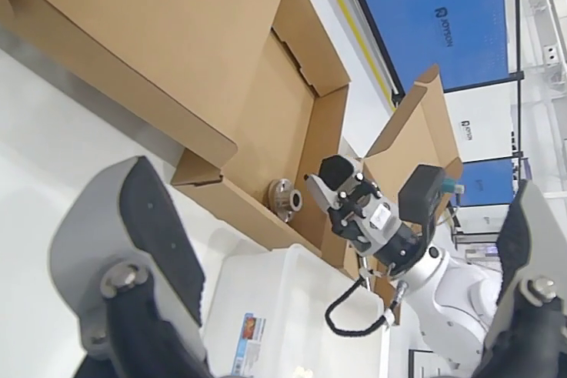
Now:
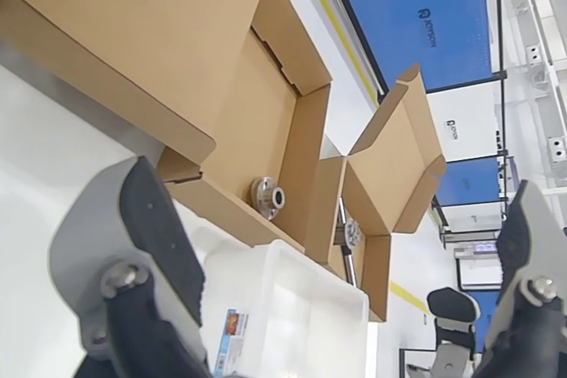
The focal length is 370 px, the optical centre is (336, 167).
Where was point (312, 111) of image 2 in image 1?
[330, 112]
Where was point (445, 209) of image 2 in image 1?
[458, 210]
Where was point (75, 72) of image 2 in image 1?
[97, 74]
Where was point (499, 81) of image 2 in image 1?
[516, 82]
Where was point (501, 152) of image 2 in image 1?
[515, 154]
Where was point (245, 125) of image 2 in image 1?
[262, 125]
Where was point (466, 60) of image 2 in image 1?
[482, 60]
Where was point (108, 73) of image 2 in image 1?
[129, 75]
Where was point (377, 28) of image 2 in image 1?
[392, 27]
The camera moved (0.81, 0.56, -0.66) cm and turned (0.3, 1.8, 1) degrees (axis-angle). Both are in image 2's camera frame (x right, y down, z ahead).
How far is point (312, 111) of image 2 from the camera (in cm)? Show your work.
Match in image 1: (330, 112)
Lens distortion: small
With the camera's turn undone = (330, 112) rotated by (-0.3, -1.8, -1) degrees = (317, 114)
Disparity in x = 317 - 312 = 5 px, too small to triangulate
Depth ≈ 62.8 cm
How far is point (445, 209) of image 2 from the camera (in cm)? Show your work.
Match in image 1: (458, 210)
Lens distortion: small
With the camera's turn undone = (458, 210) rotated by (-0.3, -1.8, -1) degrees = (446, 210)
Disparity in x = 446 - 445 = 1 px, too small to triangulate
Depth ≈ 522.9 cm
